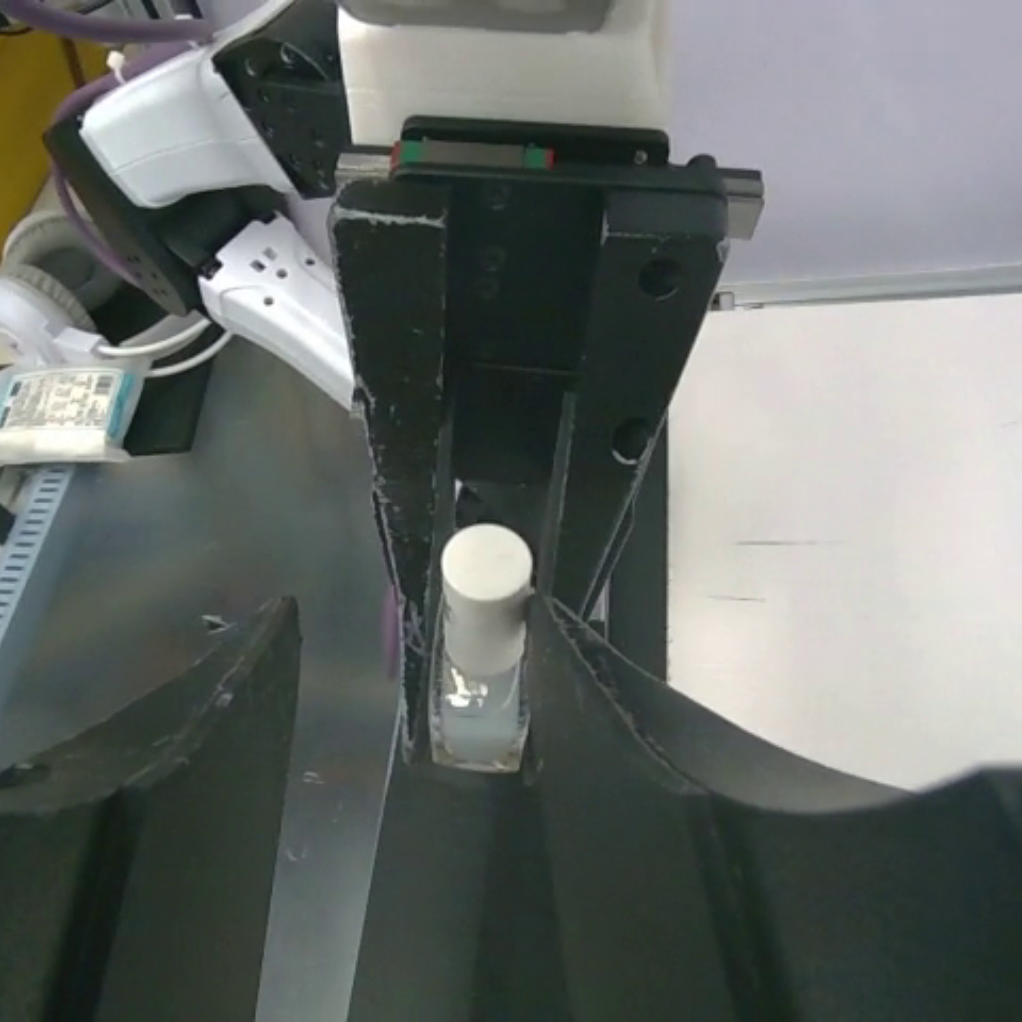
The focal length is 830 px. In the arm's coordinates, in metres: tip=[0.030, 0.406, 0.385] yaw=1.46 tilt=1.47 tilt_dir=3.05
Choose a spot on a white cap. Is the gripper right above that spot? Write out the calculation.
White cap: pixel (486, 558)
Going straight down, the gripper lands at: (436, 664)
Gap right in the picture: about 0.015 m
Gap up in the picture: about 0.007 m
Picture right, in the arm's axes = (cos(yaw), sin(yaw)) = (cos(1.46), sin(1.46)) = (0.111, 0.994)
Picture up, in the arm's axes = (-sin(yaw), cos(yaw)) = (-0.994, 0.111)
Move = gap right * picture right + gap up * picture up = 0.015 * (0.111, 0.994) + 0.007 * (-0.994, 0.111) = (-0.005, 0.016) m
Goal = tip + move = (0.030, 0.406) + (-0.005, 0.016) = (0.025, 0.422) m
Length of the move = sqrt((-0.005)^2 + 0.016^2) = 0.017 m
Lined up (within 0.02 m)? 0.017 < 0.02, so yes
